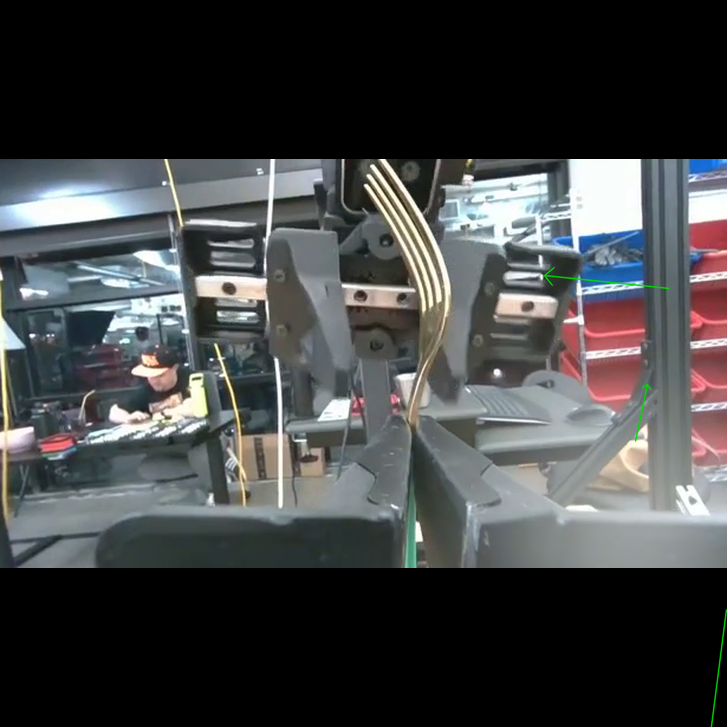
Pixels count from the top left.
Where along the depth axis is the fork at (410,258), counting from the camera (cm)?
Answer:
12 cm.
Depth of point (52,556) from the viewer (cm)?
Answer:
Estimated at 229 cm.
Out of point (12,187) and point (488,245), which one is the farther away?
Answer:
The farther one is point (12,187).
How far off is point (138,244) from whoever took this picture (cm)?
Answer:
Maybe 311 cm.
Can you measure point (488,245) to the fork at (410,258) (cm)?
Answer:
About 6 cm.
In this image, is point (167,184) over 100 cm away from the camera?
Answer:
yes
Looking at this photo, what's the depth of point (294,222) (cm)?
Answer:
The depth is 291 cm.
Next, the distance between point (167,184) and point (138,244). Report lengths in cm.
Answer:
About 57 cm, straight-line.
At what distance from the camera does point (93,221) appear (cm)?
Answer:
294 cm or so.
